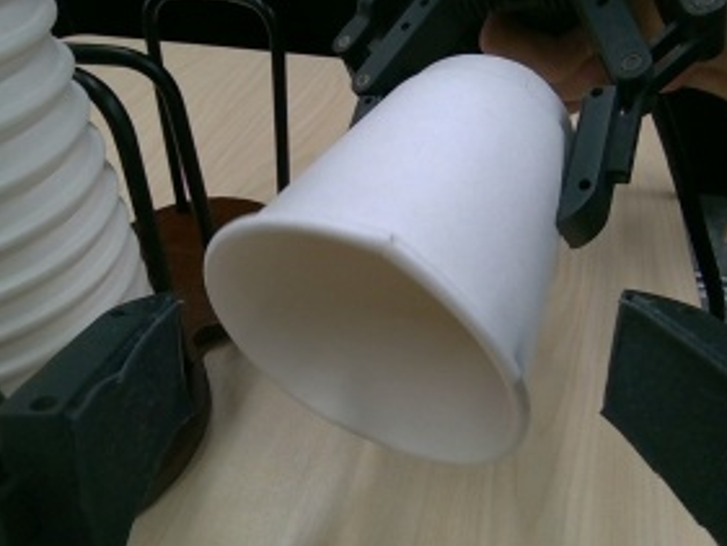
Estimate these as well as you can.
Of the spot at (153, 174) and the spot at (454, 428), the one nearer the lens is the spot at (454, 428).
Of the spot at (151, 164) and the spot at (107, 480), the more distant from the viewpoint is the spot at (151, 164).
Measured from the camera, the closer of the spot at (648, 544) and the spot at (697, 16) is the spot at (697, 16).
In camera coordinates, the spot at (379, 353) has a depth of 0.15m.
